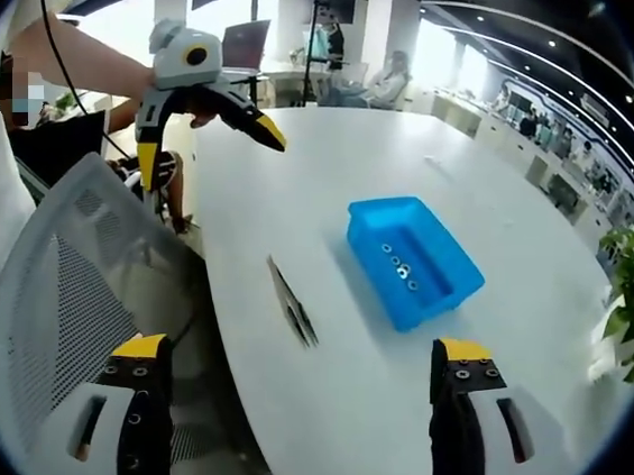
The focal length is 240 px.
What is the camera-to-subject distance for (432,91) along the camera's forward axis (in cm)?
241.4

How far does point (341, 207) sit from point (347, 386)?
266 mm

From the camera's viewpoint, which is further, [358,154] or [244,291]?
[358,154]

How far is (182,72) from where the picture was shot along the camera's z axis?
16.6 centimetres

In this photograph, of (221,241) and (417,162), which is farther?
(417,162)

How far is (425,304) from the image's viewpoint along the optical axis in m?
0.255

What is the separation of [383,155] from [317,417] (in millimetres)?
554

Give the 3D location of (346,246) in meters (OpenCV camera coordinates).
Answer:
(0.039, 0.012, 0.316)

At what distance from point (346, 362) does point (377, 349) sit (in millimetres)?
36

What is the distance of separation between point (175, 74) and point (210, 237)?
21.3 cm

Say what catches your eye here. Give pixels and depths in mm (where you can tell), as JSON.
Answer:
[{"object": "container", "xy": [414, 256], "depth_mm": 312}, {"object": "white mesh chair", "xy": [67, 285]}]

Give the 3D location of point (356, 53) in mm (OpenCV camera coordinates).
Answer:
(760, -3288, 3279)

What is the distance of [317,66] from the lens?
1.889 meters

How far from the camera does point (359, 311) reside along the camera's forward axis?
0.815ft

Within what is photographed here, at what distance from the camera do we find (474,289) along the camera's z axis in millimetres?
221

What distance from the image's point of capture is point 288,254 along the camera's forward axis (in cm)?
29.6

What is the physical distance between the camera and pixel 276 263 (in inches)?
11.18

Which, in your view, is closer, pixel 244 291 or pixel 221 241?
pixel 244 291
